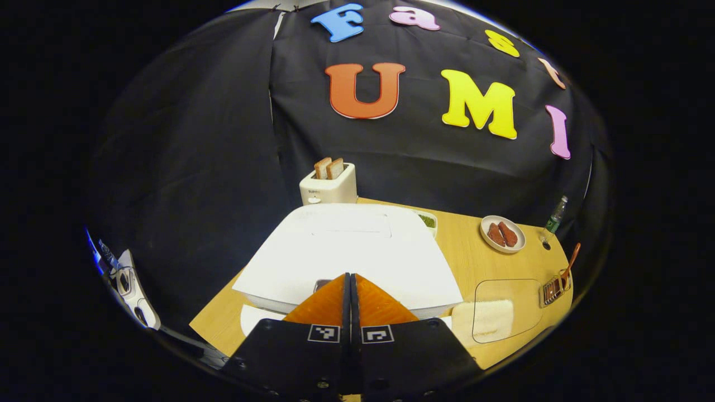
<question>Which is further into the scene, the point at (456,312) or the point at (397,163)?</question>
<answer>the point at (397,163)</answer>
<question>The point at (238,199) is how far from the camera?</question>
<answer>about 0.650 m</answer>
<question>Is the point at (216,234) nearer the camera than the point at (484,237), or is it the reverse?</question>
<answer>the point at (484,237)</answer>
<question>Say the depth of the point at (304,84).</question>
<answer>about 0.548 m</answer>
